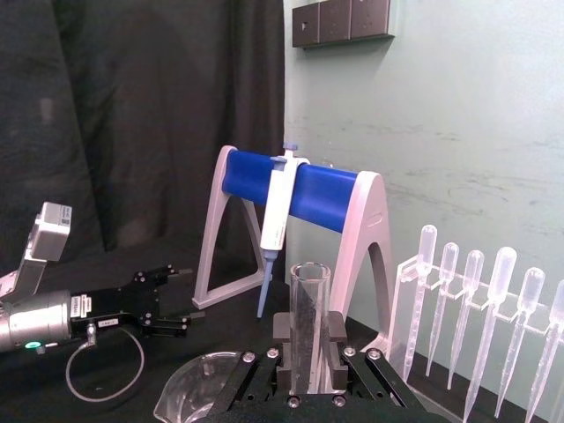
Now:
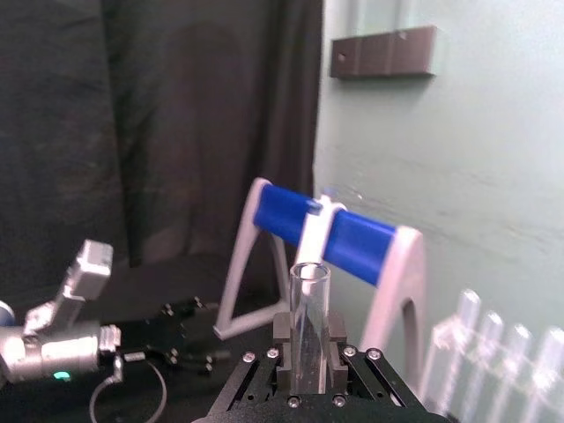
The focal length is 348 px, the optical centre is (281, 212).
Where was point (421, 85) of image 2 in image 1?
[382, 47]
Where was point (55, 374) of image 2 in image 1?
[27, 345]
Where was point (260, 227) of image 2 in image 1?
[229, 194]
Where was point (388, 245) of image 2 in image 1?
[351, 191]
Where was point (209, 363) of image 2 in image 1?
[184, 323]
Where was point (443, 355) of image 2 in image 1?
[407, 289]
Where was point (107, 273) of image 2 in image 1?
[68, 232]
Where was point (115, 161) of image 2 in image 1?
[79, 143]
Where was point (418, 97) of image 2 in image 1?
[380, 60]
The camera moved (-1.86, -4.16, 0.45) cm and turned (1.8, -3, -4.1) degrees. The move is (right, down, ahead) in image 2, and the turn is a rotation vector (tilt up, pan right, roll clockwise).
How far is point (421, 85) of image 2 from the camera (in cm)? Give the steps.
Same point in image 1: (382, 47)
Lens distortion: small
Corrected for the turn = (382, 47) rotated by (-1.8, 3, 4.1) degrees = (412, 66)
Parallax in y = 66 - 85 = -19 px
Pixels from centre = 66 - 212 = -146 px
Depth = (focal length · move down - pixels from centre · move ahead) / parallax = (348 · (-4.16) - (-146) · 0.45) / (-19) = (-1447.68 - (-65.7)) / (-19) = -1381.98 / (-19) = 72.7 cm
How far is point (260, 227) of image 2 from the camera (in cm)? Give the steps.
Same point in image 1: (229, 194)
Lens distortion: small
Corrected for the turn = (229, 194) rotated by (-1.8, 3, 4.1) degrees = (249, 202)
Parallax in y = 202 - 227 = -25 px
Pixels from centre = 202 - 212 = -10 px
Depth = (focal length · move down - pixels from centre · move ahead) / parallax = (348 · (-4.16) - (-10) · 0.45) / (-25) = (-1447.68 - (-4.5)) / (-25) = -1443.18 / (-25) = 57.7 cm
